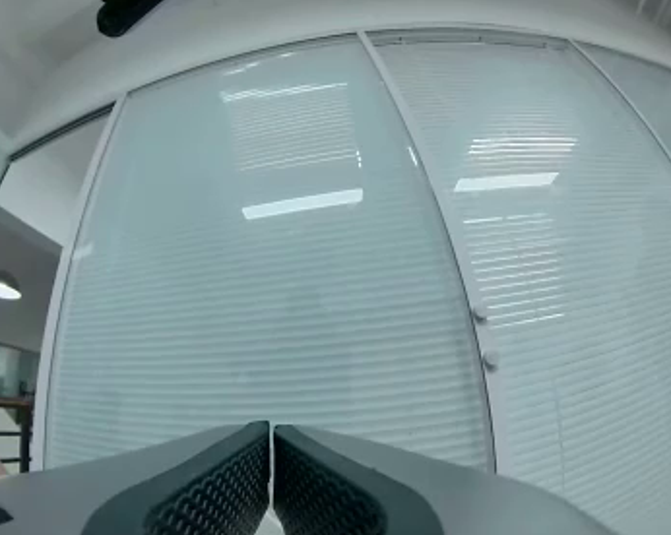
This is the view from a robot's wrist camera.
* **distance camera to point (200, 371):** 21.8 in
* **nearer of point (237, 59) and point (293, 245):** Point (293, 245)
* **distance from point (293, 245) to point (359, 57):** 32.3 in
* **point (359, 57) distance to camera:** 38.7 in
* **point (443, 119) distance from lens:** 33.1 in
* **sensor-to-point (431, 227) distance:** 27.0 in
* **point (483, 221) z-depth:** 27.1 in
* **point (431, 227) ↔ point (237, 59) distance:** 40.6 in
